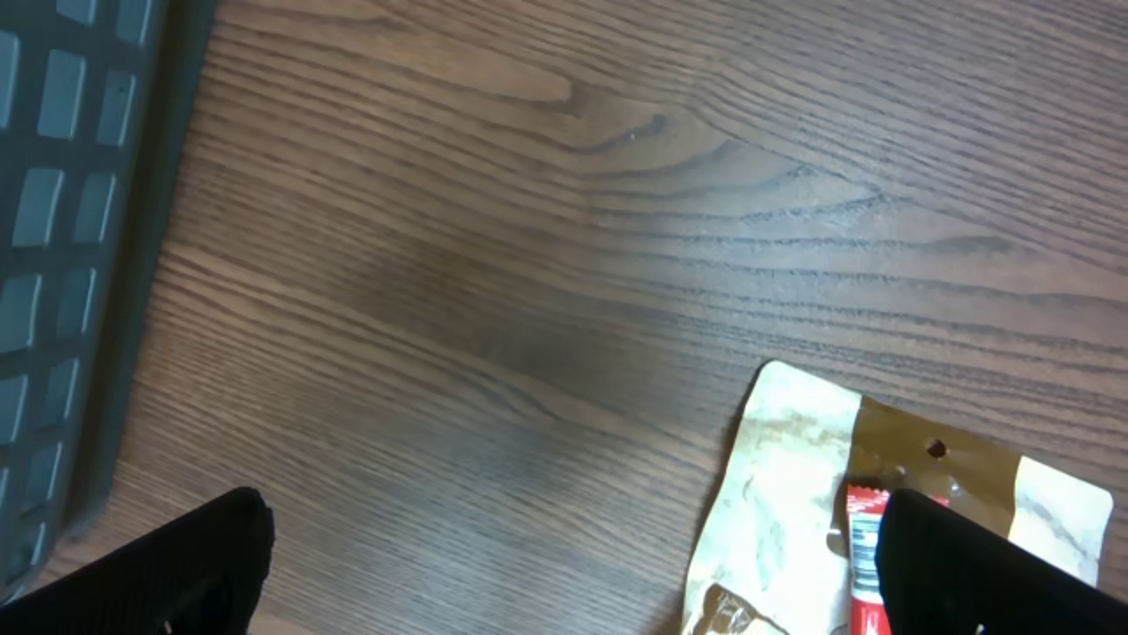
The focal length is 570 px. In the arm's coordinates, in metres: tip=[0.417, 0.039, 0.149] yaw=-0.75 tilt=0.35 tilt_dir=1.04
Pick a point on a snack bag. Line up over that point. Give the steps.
Snack bag: at (794, 512)
Spot straight below the gripper: (593, 357)
Gap right in the image ≈ 0.088 m
Gap up in the image ≈ -0.065 m
Image right, in the arm's axes = (cos(yaw), sin(yaw)) = (cos(-0.75), sin(-0.75)) = (0.732, -0.682)
Image up, in the arm's axes = (-sin(yaw), cos(yaw)) = (0.682, 0.732)
Move = gap right × image right + gap up × image up = 0.088 × (0.732, -0.682) + (-0.065) × (0.682, 0.732) = (0.020, -0.108) m
Goal = tip + move = (0.417, 0.039) + (0.020, -0.108) = (0.437, -0.069) m
Length of the move = √(0.020² + (-0.108)²) = 0.110 m
Lined up already (within 0.02 m)? 0.110 ≥ 0.02, so no
